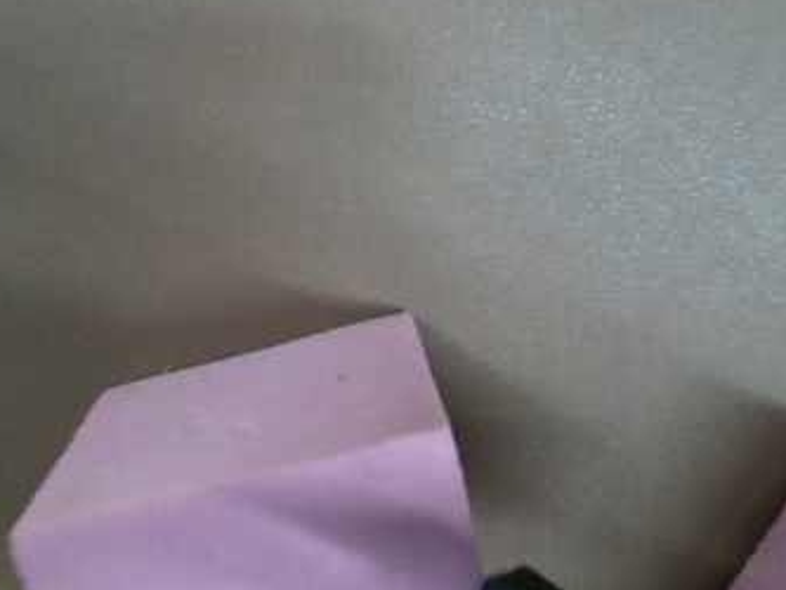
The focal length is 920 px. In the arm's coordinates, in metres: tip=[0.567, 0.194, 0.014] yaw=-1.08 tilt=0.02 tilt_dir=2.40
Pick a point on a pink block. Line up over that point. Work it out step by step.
Pink block: pixel (256, 577)
Going straight down, the gripper lands at: (245, 531)
Offset right in the image ~ 0.005 m
Offset up in the image ~ 0.016 m (as if seen from straight overhead; perspective puts the point's pixel below the landing spot)
Image right, in the arm's axes = (cos(yaw), sin(yaw)) = (cos(-1.08), sin(-1.08)) = (0.471, -0.882)
Image up, in the arm's axes = (-sin(yaw), cos(yaw)) = (0.882, 0.471)
Move = offset right * image right + offset up * image up = 0.005 * (0.471, -0.882) + 0.016 * (0.882, 0.471) = (0.016, 0.003) m
Goal = tip + move = (0.567, 0.194) + (0.016, 0.003) = (0.583, 0.197) m
Length of the move = sqrt(0.016**2 + 0.003**2) = 0.016 m
Lined up already (within 0.02 m)? 0.016 < 0.02, so yes
